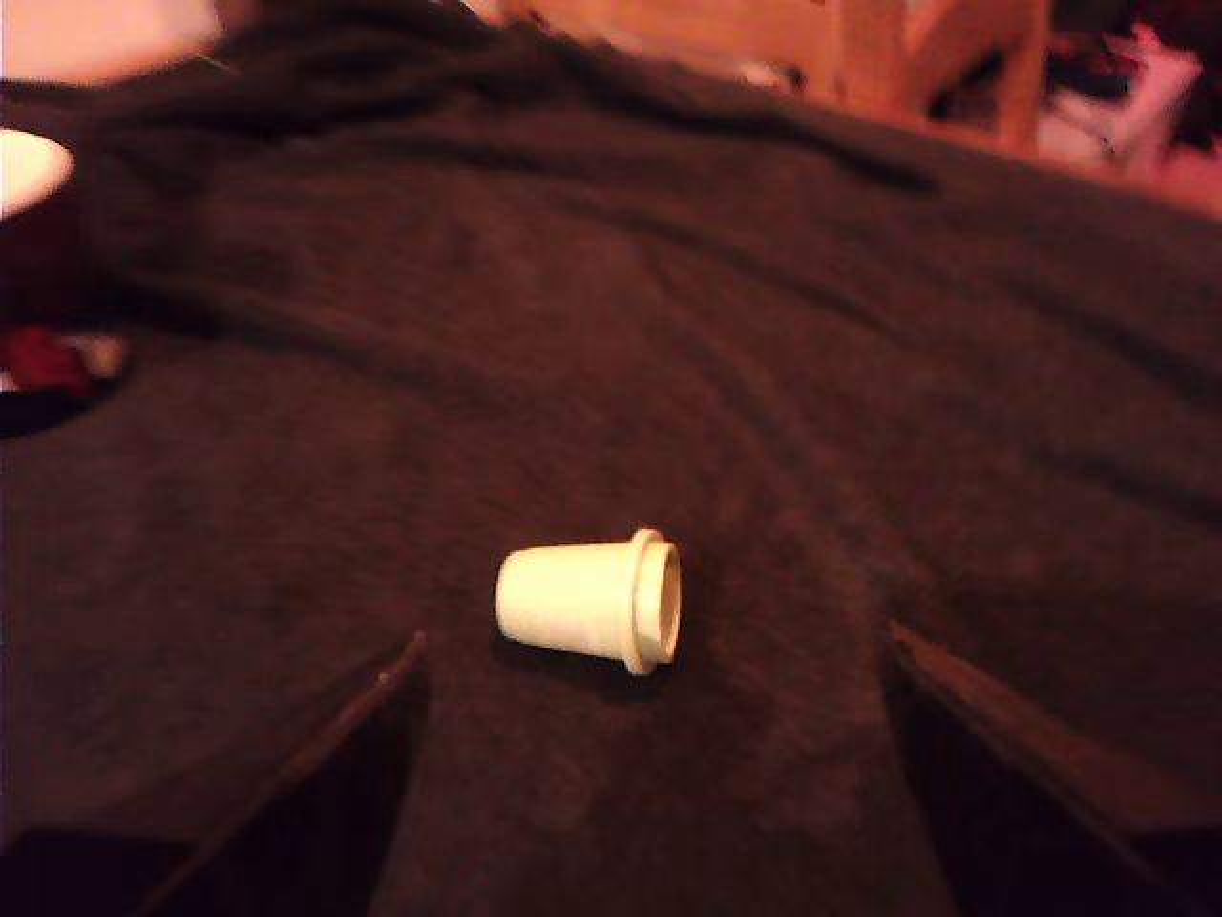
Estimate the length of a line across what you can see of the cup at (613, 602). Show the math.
Real span ≈ 4.8 cm
Edges: (497, 602), (680, 602)
Span in the image = 680 - 497 = 183 px
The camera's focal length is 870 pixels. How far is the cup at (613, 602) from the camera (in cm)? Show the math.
Depth = focal length * real span / span in the image = 870 * 4.8 / 183 = 22.8 cm
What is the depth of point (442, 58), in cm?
52.0
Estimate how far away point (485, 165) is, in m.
0.46
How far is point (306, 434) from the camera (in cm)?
29.5
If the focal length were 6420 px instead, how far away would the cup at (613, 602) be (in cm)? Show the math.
Depth = focal length * real span / span in the image = 6420 * 4.8 / 183 = 168.4 cm
